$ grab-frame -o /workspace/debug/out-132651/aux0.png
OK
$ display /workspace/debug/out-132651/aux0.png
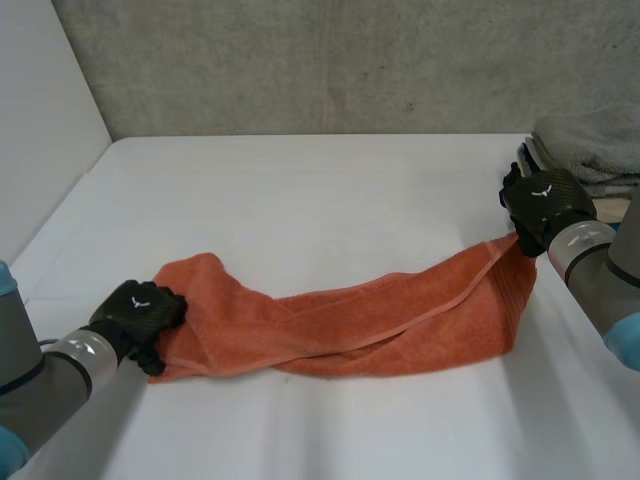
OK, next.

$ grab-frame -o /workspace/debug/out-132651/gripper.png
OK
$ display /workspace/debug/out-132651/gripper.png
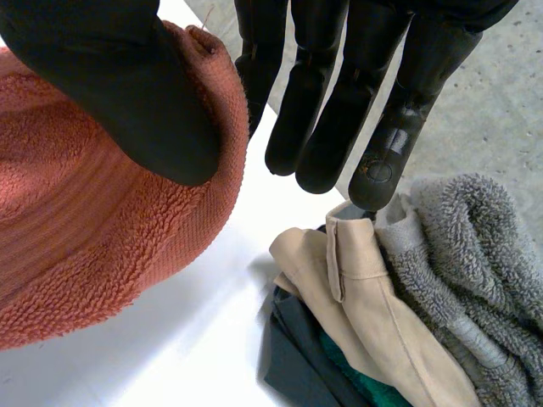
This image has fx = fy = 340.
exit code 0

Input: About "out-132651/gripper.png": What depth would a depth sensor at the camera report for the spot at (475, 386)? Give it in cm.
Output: ~20.2 cm.
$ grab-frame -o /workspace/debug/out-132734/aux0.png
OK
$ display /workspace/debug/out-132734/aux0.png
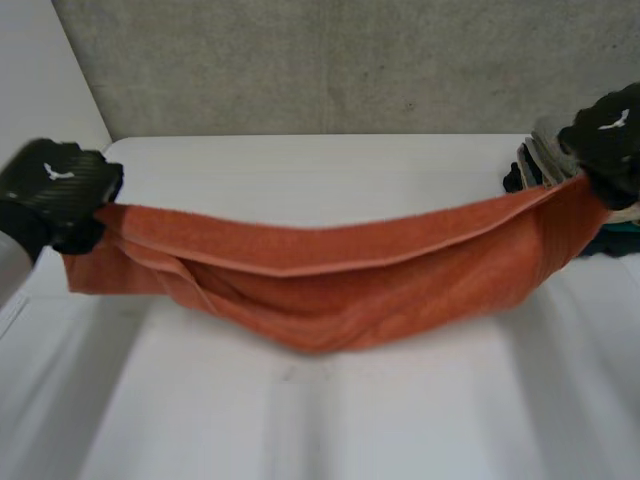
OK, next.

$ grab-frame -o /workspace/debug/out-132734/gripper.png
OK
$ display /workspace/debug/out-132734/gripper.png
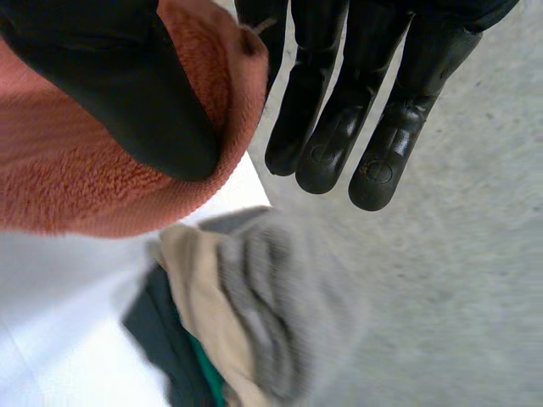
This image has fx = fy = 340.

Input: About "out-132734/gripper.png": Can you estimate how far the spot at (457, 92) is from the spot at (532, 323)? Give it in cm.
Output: ~45.1 cm.
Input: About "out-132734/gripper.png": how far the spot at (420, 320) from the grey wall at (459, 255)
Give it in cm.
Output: ~16.6 cm.
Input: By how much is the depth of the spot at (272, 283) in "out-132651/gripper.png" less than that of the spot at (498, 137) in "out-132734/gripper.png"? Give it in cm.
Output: 25.0 cm.
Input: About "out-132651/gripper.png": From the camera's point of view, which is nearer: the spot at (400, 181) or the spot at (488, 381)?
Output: The spot at (488, 381).
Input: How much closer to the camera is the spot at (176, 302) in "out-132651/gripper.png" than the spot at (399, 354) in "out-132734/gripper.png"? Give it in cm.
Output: 50.4 cm.
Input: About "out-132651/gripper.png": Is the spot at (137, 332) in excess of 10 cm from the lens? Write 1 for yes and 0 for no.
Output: 1
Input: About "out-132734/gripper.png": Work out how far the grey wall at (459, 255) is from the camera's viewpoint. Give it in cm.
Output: ~63.7 cm.
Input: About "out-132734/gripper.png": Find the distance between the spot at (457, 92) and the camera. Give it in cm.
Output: ~57.3 cm.
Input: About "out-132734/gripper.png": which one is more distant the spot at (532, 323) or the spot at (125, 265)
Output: The spot at (532, 323).
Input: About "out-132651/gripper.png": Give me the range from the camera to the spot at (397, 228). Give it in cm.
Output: ~20.3 cm.
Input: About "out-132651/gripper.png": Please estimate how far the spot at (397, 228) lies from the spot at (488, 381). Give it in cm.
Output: ~10.3 cm.
